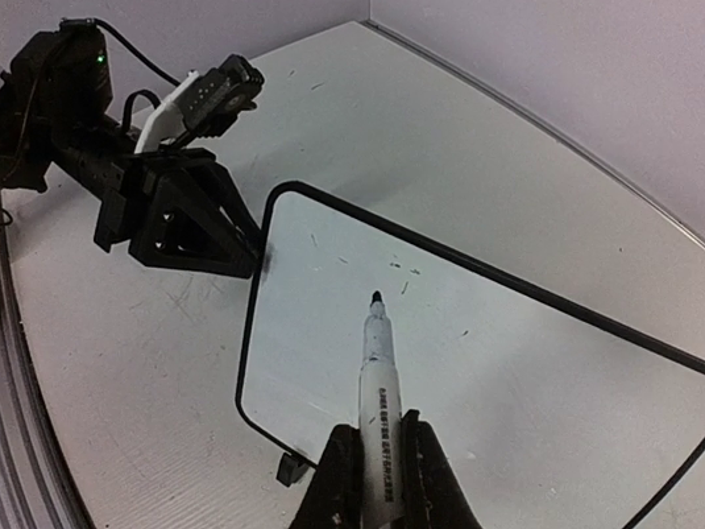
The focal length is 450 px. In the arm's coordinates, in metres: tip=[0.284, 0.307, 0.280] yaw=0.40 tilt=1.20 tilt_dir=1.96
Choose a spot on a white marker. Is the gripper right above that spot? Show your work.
White marker: at (378, 375)
Spot straight below the gripper: (389, 443)
Offset right in the picture ≈ -0.002 m
Offset up in the picture ≈ 0.017 m
Picture right, in the arm's axes = (cos(yaw), sin(yaw)) = (cos(0.40), sin(0.40)) = (0.921, 0.389)
Picture up, in the arm's axes = (-sin(yaw), cos(yaw)) = (-0.389, 0.921)
Move = offset right * picture right + offset up * picture up = -0.002 * (0.921, 0.389) + 0.017 * (-0.389, 0.921) = (-0.008, 0.015) m
Target = tip + move = (0.284, 0.307) + (-0.008, 0.015) = (0.276, 0.322) m
Length of the move = sqrt((-0.008)^2 + 0.015^2) = 0.017 m
Lined up (within 0.02 m)? 0.017 < 0.02, so yes
